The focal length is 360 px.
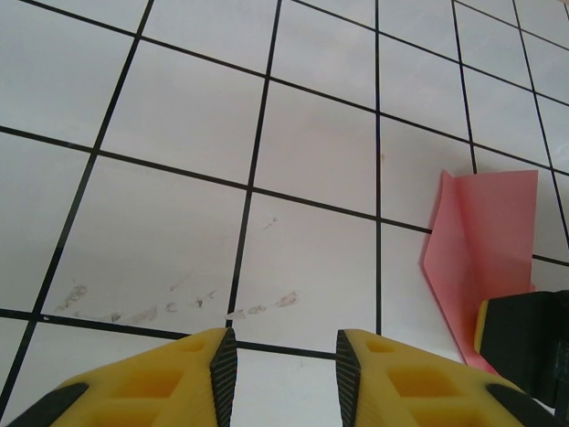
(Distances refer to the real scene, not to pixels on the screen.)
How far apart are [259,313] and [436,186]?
18.5 centimetres

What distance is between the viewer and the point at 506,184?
12.65 inches

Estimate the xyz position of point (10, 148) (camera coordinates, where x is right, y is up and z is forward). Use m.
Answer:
(-0.159, 0.038, 0.206)

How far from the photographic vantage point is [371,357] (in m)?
0.073

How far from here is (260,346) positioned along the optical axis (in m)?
0.212

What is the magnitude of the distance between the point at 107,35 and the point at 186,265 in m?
0.176

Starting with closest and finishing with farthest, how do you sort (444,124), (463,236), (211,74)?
(211,74) → (463,236) → (444,124)

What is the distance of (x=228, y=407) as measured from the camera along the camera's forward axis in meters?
0.087

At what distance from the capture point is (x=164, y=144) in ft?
0.781

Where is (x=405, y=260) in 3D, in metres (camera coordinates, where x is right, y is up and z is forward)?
(0.089, -0.034, 0.266)

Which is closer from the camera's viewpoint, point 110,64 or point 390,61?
point 110,64

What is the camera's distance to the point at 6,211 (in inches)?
7.65

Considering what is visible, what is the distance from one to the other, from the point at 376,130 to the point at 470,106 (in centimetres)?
12.5

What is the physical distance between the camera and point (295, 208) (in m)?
0.252

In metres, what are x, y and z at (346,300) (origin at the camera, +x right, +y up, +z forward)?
(0.041, -0.058, 0.240)

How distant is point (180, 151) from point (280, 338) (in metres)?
0.137

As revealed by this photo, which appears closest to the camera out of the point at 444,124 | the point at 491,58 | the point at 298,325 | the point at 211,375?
the point at 211,375

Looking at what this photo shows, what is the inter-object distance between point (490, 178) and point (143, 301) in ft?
0.981

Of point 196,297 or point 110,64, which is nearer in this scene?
point 196,297

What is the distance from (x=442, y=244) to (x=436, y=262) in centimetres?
1.8

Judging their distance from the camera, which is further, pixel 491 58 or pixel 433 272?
pixel 491 58

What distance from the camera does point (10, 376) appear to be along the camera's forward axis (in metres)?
0.170

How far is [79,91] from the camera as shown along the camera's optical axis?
232 millimetres
